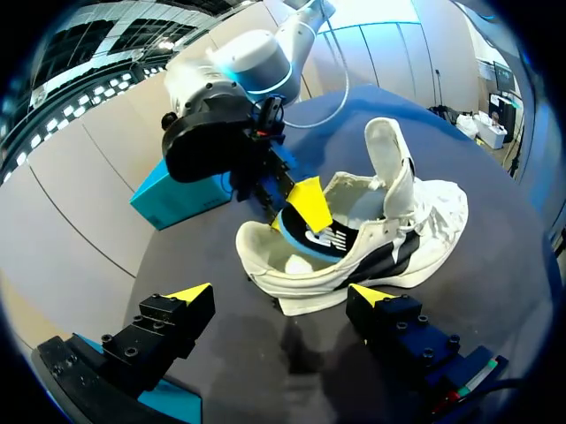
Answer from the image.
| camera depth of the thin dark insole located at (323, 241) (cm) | 15.1 |
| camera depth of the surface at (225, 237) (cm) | 35.8 |
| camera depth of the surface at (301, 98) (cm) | 187.8 |
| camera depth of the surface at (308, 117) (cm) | 61.7 |
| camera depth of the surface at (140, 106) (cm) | 157.1 |
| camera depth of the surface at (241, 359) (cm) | 18.7 |
